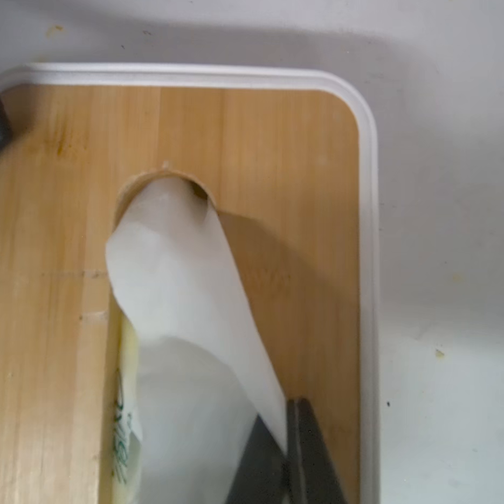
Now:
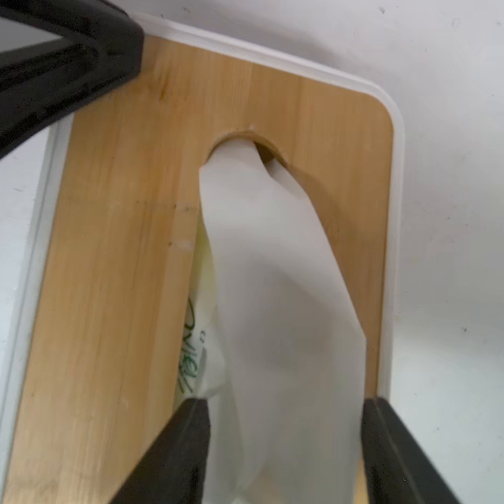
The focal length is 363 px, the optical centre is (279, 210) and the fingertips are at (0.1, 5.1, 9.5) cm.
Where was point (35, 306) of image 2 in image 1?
out of view
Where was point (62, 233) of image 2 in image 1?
out of view
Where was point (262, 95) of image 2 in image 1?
[176, 123]
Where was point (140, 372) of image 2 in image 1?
[57, 464]
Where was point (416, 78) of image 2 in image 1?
[440, 39]
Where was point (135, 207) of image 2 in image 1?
[40, 281]
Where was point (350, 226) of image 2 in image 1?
[305, 267]
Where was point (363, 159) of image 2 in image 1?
[316, 177]
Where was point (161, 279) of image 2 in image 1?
[74, 358]
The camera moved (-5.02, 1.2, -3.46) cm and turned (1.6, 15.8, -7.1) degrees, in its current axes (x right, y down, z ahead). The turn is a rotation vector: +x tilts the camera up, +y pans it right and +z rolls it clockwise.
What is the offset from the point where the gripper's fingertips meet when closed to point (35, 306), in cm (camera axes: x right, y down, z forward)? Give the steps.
Same point in image 1: out of view, so can't triangulate
Depth by eye ≈ 10.5 cm
Right of the camera ≈ -7.1 cm
Down from the camera ≈ 2.6 cm
Offset = (right, down, depth) − fingertips = (-7.1, 2.6, 10.5) − (0.1, 5.1, 9.5) = (-7.2, -2.5, 1.0) cm
Between the fingers? no
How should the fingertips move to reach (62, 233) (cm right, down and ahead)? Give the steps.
Same point in image 1: out of view, so can't triangulate
Depth by eye ≈ 10.9 cm
Right of the camera = (x − centre x) × depth / focal length = (62 − 279) × 10.9 / 363 = -6.5 cm
Down from the camera = (y − centre y) × depth / focal length = (233 − 210) × 10.9 / 363 = 0.7 cm
Offset = (right, down, depth) − fingertips = (-6.5, 0.7, 10.9) − (0.1, 5.1, 9.5) = (-6.6, -4.4, 1.4) cm
Between the fingers? no
